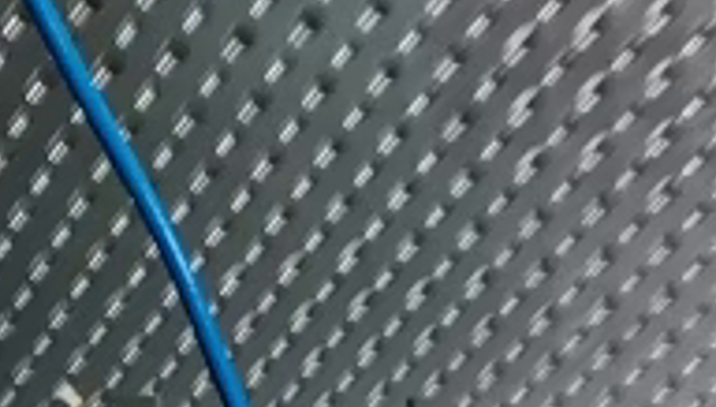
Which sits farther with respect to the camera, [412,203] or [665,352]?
[665,352]

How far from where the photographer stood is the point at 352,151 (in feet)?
1.153

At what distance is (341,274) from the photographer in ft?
1.229

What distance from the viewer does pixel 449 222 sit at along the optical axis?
1.207 ft

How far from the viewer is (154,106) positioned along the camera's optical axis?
33.9 centimetres

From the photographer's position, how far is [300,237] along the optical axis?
36.6cm

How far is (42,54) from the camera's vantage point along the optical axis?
0.327 m

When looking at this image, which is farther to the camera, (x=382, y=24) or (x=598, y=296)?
(x=598, y=296)

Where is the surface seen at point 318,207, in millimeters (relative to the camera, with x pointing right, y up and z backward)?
(-13, -1, -361)

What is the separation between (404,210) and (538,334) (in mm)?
70

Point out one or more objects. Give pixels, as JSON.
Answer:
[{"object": "blue cable", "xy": [102, 121]}]

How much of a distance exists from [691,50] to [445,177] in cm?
8.0

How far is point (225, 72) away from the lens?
33.8 centimetres

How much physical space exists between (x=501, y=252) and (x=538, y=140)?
0.043 meters

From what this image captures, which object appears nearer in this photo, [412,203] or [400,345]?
[412,203]

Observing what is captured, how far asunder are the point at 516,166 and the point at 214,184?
95 millimetres

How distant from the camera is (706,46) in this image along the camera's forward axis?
344 mm

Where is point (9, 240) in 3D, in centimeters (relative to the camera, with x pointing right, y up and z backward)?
(-11.5, -1.2, -36.3)
